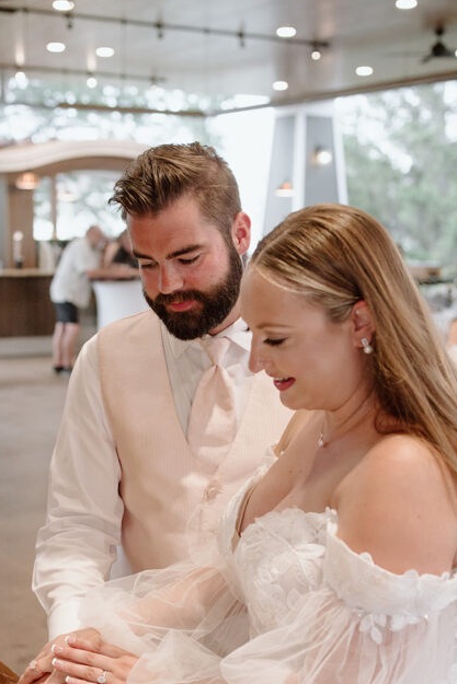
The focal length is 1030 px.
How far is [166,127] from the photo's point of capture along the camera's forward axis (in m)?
22.0

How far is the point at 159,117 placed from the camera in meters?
21.7

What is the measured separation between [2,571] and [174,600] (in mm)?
3870

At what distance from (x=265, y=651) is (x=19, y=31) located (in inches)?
519

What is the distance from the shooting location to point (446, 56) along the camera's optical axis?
41.9 ft

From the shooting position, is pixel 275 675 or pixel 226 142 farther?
pixel 226 142

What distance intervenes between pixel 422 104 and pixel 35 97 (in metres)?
9.25

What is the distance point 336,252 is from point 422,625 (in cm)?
53

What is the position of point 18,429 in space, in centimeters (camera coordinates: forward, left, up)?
(897, 184, -77)

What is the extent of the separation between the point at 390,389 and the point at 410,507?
7.6 inches

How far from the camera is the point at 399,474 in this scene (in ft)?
4.49

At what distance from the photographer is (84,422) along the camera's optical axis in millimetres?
2214

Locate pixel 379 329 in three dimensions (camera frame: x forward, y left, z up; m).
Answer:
(1.48, -0.21, 0.02)

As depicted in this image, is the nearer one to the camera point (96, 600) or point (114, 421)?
point (96, 600)

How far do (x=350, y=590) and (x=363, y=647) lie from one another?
0.08 m

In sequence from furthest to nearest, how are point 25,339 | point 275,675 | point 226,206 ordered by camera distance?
point 25,339 → point 226,206 → point 275,675

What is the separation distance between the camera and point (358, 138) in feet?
81.3

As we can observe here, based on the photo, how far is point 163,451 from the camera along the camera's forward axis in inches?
84.6

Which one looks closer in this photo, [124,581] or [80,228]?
[124,581]

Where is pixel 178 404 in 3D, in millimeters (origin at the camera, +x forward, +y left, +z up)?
(2197, 108, -133)

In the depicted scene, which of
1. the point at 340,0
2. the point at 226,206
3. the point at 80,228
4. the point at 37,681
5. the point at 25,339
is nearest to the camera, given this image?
the point at 37,681

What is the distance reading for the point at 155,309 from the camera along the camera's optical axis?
212 centimetres

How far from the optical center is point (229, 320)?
221 cm
